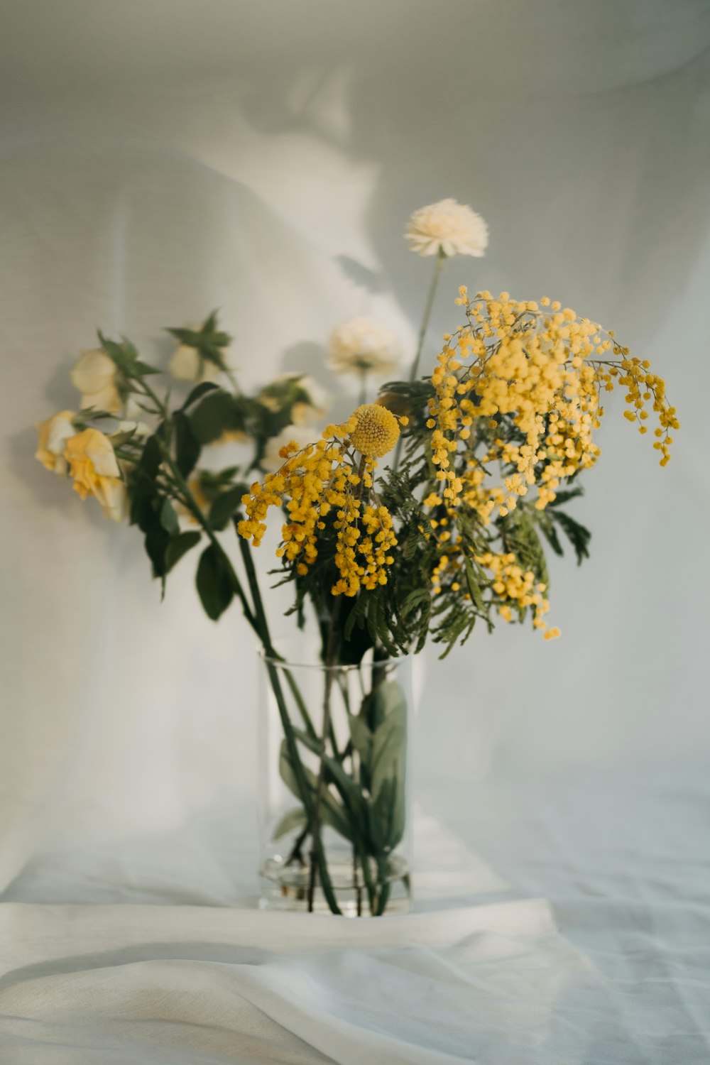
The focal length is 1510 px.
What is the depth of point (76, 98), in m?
1.157
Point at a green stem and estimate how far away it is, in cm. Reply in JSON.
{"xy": [290, 737], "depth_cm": 105.6}
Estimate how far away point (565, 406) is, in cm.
92.1
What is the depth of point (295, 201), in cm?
122.9
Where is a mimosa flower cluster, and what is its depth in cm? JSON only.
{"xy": [527, 398], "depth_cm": 91.0}
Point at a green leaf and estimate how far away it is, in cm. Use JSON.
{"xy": [388, 768], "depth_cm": 106.8}
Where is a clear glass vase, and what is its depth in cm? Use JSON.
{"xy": [336, 787], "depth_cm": 107.0}
